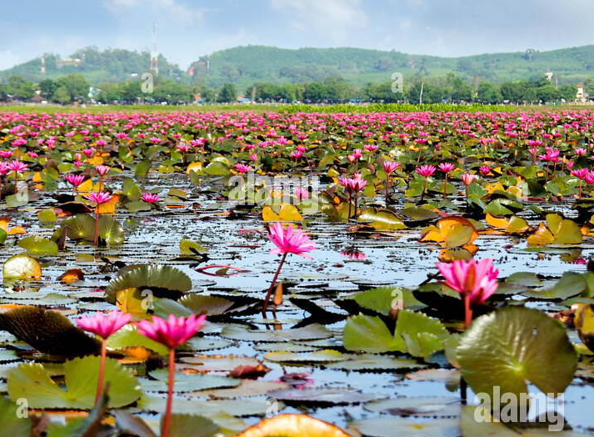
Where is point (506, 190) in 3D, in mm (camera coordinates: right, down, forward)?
(1857, -247, 7277)

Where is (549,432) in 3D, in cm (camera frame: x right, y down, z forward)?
(59, 50, 190)

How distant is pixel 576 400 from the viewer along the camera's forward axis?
2227 millimetres

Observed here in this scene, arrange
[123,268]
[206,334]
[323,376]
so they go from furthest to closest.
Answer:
1. [123,268]
2. [206,334]
3. [323,376]

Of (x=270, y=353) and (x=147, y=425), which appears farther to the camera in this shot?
(x=270, y=353)

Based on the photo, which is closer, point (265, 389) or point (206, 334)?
point (265, 389)

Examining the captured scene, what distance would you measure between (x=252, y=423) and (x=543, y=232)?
11.8 ft

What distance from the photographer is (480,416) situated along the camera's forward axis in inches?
77.2

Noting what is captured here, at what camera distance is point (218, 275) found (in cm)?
410

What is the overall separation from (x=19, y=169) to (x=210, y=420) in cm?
579

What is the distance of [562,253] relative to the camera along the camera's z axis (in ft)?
16.2

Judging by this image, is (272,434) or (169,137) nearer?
(272,434)

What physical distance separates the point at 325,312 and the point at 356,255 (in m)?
1.78

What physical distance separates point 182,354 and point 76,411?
70 centimetres

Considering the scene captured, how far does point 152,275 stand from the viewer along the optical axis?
3.25m

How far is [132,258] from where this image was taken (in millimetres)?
4616

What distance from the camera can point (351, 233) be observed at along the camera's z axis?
581cm

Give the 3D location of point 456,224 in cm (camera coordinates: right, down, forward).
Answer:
(100, 4, 516)

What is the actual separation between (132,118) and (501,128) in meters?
12.5

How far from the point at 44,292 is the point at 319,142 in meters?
10.7

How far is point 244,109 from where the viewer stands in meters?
43.1

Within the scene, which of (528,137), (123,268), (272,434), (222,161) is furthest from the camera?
(528,137)

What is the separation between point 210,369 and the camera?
253cm
